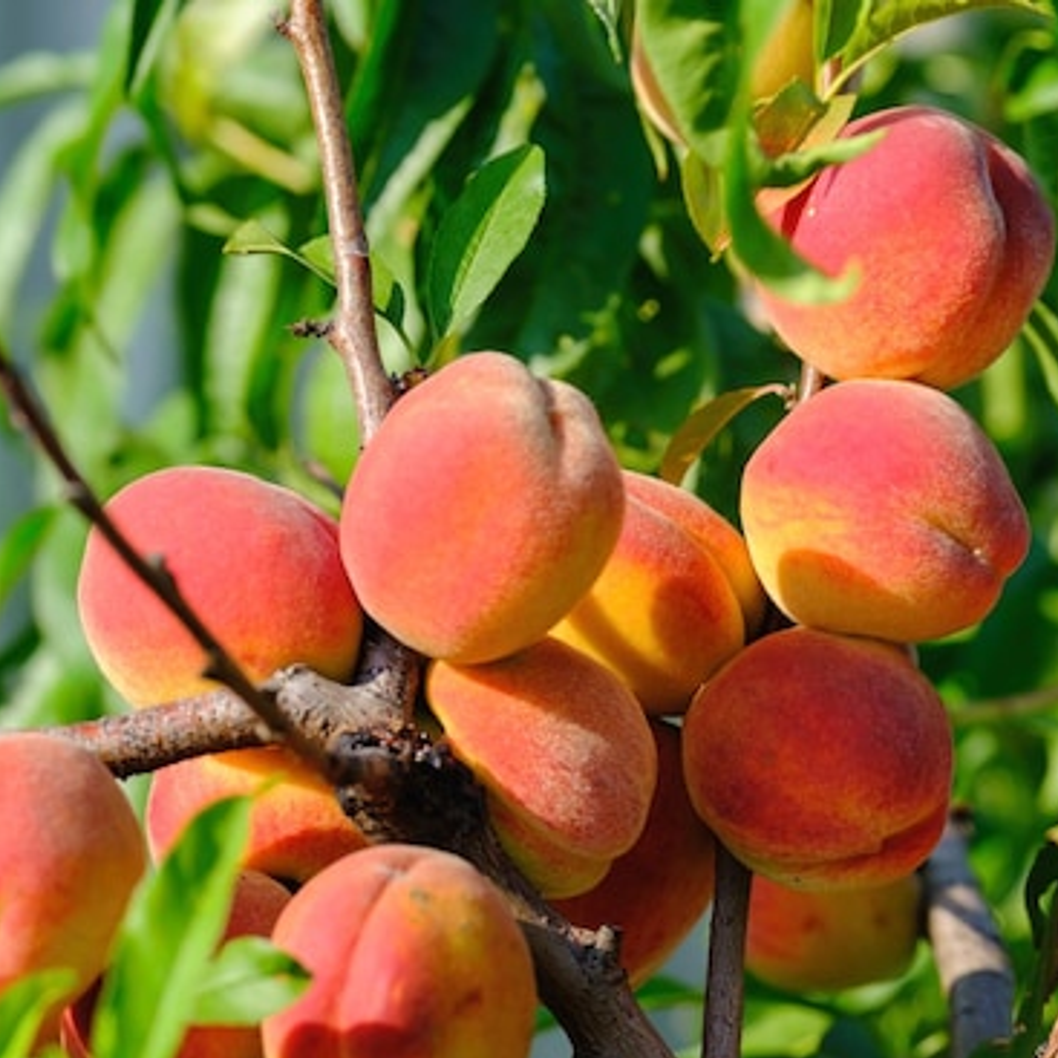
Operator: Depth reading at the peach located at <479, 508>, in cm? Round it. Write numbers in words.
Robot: Eighty-six centimetres
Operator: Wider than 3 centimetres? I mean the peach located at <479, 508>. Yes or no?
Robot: Yes
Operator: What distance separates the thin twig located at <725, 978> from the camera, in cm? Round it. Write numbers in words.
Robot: Ninety-two centimetres
